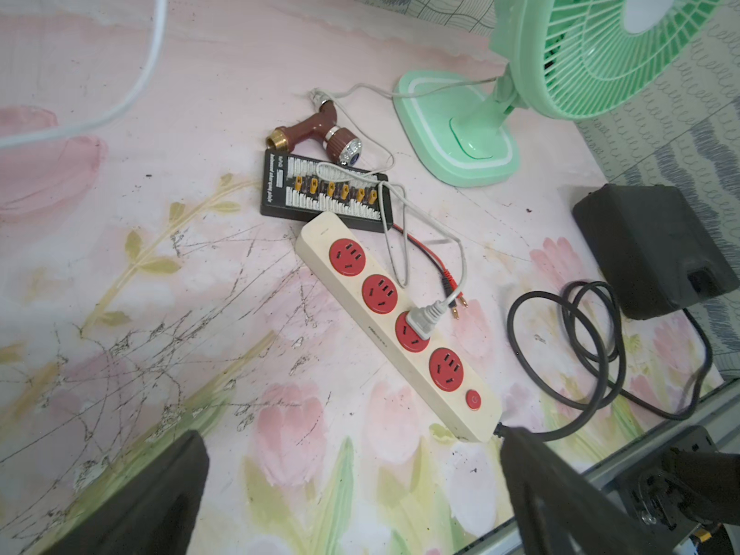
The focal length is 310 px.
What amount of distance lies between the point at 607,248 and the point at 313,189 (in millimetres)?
457

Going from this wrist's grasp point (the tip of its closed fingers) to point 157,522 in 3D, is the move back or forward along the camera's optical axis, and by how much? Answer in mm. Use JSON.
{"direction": "back", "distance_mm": 23}

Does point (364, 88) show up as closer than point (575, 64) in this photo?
No

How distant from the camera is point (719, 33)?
0.53 m

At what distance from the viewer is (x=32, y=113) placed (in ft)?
0.84

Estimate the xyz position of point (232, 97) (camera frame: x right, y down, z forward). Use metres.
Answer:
(-0.159, -0.194, 0.347)

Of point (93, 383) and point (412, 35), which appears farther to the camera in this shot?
point (412, 35)

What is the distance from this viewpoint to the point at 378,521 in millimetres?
256

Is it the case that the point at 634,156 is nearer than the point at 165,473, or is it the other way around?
the point at 165,473

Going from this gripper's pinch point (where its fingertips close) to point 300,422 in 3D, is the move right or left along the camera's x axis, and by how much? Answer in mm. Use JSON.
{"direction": "left", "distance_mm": 53}

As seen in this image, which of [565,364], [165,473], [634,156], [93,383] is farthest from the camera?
[634,156]

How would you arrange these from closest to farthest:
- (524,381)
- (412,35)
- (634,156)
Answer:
(524,381) < (412,35) < (634,156)

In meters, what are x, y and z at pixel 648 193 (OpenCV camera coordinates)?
(0.449, -0.128, 0.524)

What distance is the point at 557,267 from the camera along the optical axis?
468mm

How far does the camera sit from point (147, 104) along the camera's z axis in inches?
11.93

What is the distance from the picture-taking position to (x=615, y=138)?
68.1 centimetres

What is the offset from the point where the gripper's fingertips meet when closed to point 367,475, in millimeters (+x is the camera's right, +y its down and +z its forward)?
(2, 107, 168)

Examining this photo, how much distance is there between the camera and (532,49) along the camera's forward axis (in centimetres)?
28.1

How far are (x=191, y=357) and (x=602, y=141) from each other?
34.00 inches

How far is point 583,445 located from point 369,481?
0.862 ft

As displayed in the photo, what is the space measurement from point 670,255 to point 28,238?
0.74 metres

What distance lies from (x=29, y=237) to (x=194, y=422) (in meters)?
0.18

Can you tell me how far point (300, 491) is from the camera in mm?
241

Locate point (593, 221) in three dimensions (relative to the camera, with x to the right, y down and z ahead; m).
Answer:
(0.350, -0.083, 0.506)

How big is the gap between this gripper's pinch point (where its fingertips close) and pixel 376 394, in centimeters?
20.4

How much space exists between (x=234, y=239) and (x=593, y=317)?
1.582 feet

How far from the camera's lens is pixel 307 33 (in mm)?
442
